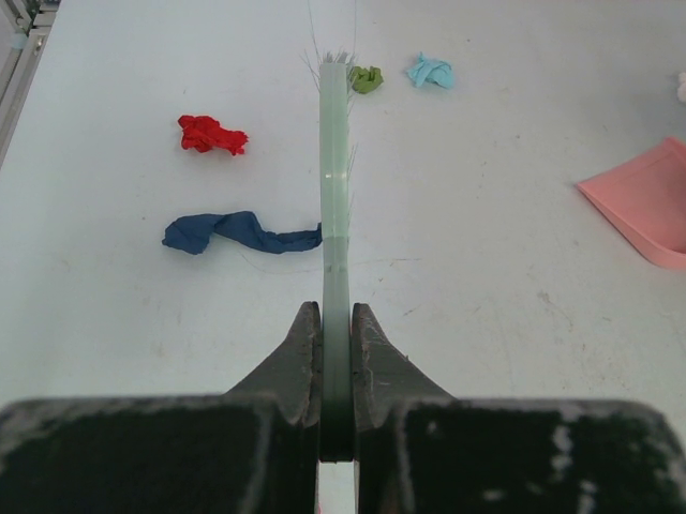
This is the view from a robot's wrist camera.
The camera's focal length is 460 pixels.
which is deeper the surface at (x=289, y=229) or the surface at (x=420, y=63) Answer: surface at (x=420, y=63)
The surface at (x=159, y=84) and the surface at (x=440, y=352): which one is nearer to the camera? Answer: surface at (x=440, y=352)
need distance the surface at (x=440, y=352) to the surface at (x=420, y=63)
[m] Answer: 0.334
What's the depth to the surface at (x=241, y=80) in m? Answer: 0.513
distance the surface at (x=289, y=229) and the surface at (x=159, y=84)
[m] Answer: 0.239
Is the surface at (x=239, y=107) less than 0.8 m from the camera? Answer: Yes.
What's the z-distance of the surface at (x=163, y=117) from the camera in m? Answer: 0.483
